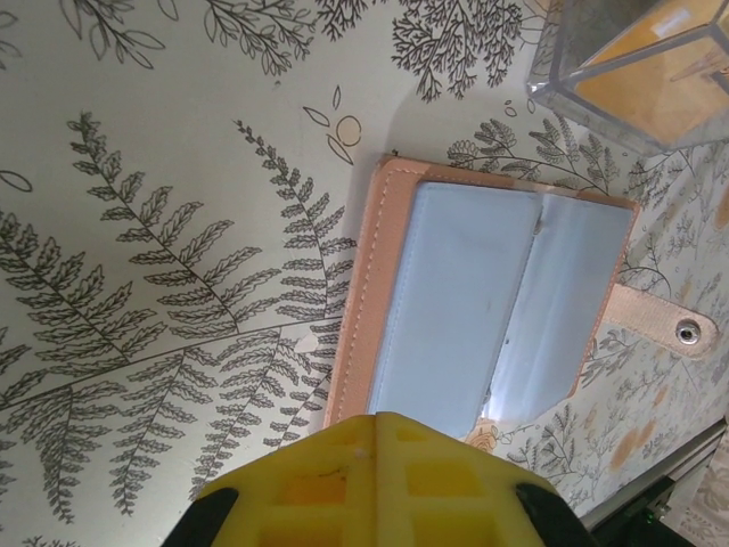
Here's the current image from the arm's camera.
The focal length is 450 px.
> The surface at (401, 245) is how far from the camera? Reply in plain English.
The depth at the surface at (401, 245) is 121 mm.
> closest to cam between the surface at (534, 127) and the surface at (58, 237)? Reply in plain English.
Of the surface at (534, 127) and the surface at (58, 237), the shallower in depth is the surface at (58, 237).
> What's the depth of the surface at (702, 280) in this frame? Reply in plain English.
From the viewpoint of this photo, the surface at (702, 280) is 327 mm away.
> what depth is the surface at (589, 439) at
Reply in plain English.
Along the camera's viewing axis, the surface at (589, 439) is 295 mm out.
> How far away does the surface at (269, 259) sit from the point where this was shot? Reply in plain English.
In camera coordinates, the surface at (269, 259) has a depth of 109 mm.
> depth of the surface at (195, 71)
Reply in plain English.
Along the camera's viewing axis, the surface at (195, 71) is 85 mm out.
